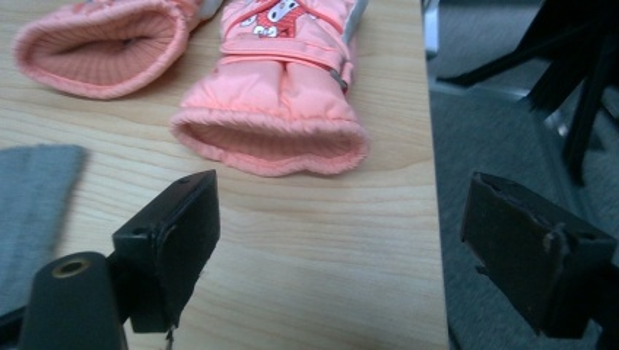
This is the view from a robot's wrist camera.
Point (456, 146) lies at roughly 1072 millimeters from the camera.
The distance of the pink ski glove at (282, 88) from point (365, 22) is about 181 millimeters.
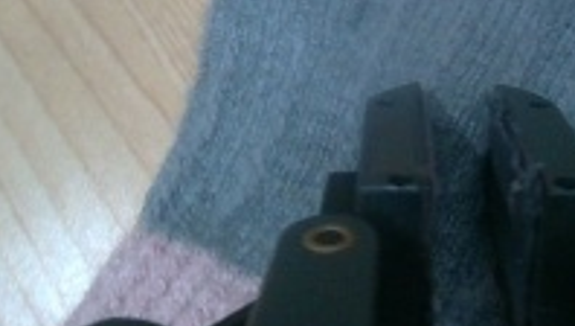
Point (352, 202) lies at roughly 77 millimeters from the camera.
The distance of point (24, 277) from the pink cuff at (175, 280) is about 38 millimeters.
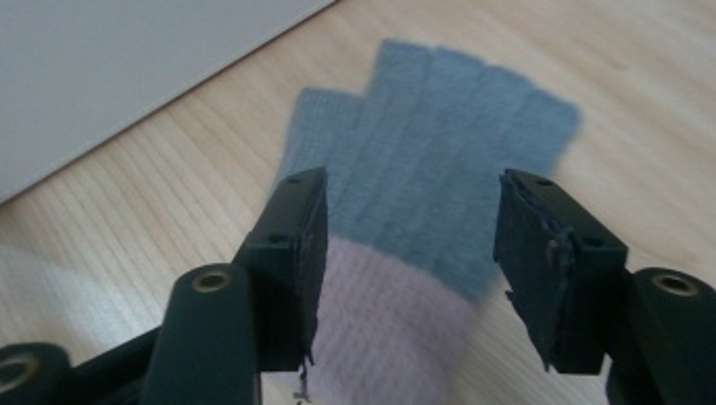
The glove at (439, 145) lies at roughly 184 millimeters from the camera.
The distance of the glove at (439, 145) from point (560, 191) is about 97 millimeters.
